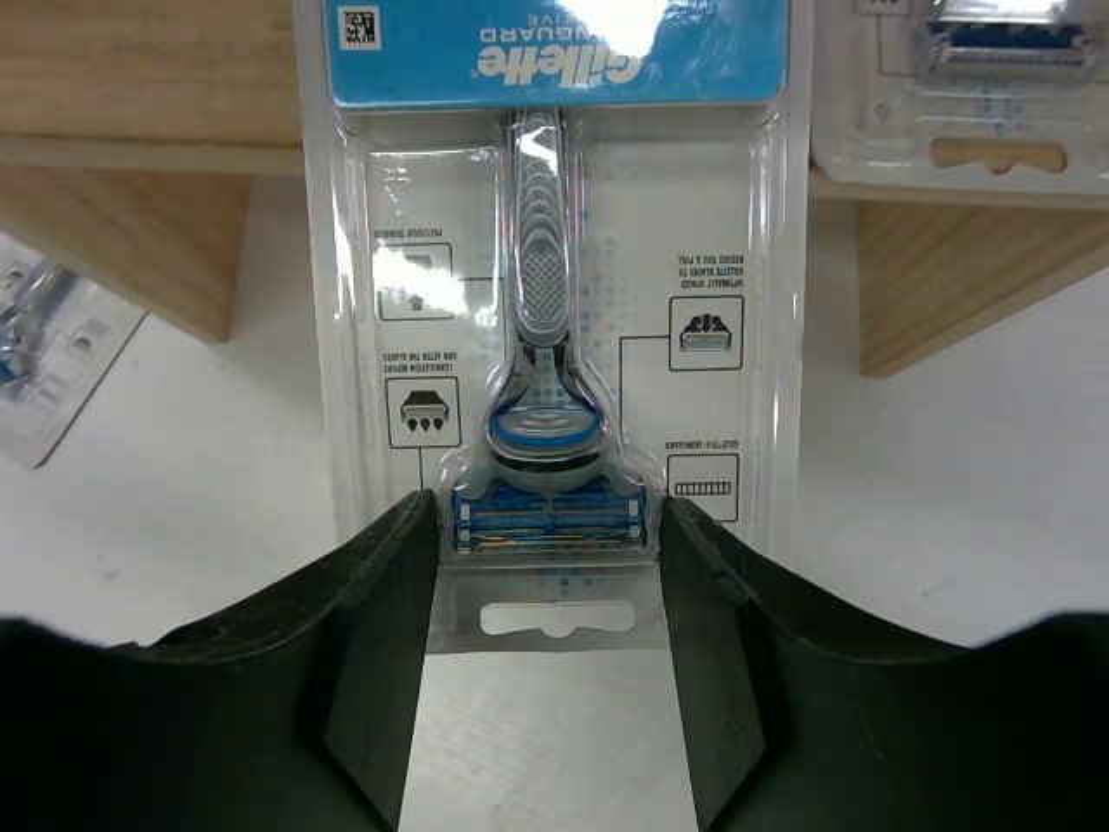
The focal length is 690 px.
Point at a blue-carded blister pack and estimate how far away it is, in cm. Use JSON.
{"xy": [557, 186], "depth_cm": 13.6}
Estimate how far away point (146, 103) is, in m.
0.189
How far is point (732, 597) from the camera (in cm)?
8.6
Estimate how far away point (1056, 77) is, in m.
0.182
